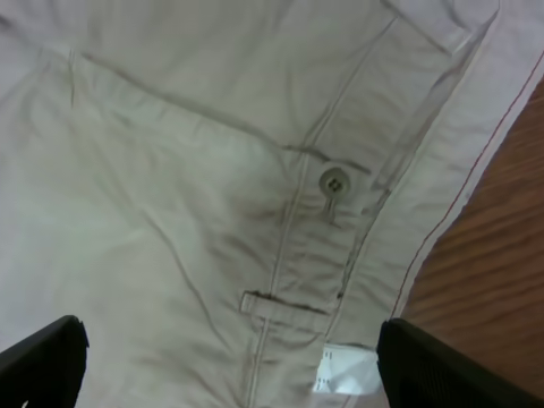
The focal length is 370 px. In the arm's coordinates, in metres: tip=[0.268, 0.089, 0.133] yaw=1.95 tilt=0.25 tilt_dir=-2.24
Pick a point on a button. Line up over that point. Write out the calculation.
Button: at (333, 183)
Spot straight below the gripper: (261, 210)
Gap right in the picture ≈ 0.044 m
Gap up in the picture ≈ 0.018 m
Picture right, in the arm's axes = (cos(yaw), sin(yaw)) = (cos(1.95), sin(1.95)) = (-0.370, 0.929)
Picture up, in the arm's axes = (-sin(yaw), cos(yaw)) = (-0.929, -0.370)
Move = gap right × picture right + gap up × picture up = 0.044 × (-0.370, 0.929) + 0.018 × (-0.929, -0.370) = (-0.033, 0.034) m
Goal = tip + move = (0.268, 0.089) + (-0.033, 0.034) = (0.235, 0.123) m
Length of the move = √((-0.033)² + 0.034²) = 0.047 m
Lined up before moving (within 0.02 m)? 0.047 ≥ 0.02, so no
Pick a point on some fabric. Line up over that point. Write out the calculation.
Fabric: at (119, 202)
Spot straight below the gripper: (261, 210)
Gap right in the picture ≈ -0.096 m
Gap up in the picture ≈ 0.003 m
Picture right, in the arm's axes = (cos(yaw), sin(yaw)) = (cos(1.95), sin(1.95)) = (-0.370, 0.929)
Picture up, in the arm's axes = (-sin(yaw), cos(yaw)) = (-0.929, -0.370)
Move = gap right × picture right + gap up × picture up = -0.096 × (-0.370, 0.929) + 0.003 × (-0.929, -0.370) = (0.033, -0.090) m
Goal = tip + move = (0.268, 0.089) + (0.033, -0.090) = (0.301, -0.001) m
Length of the move = √(0.033² + (-0.090)²) = 0.096 m
Lined up before moving (within 0.02 m)? 0.096 ≥ 0.02, so no
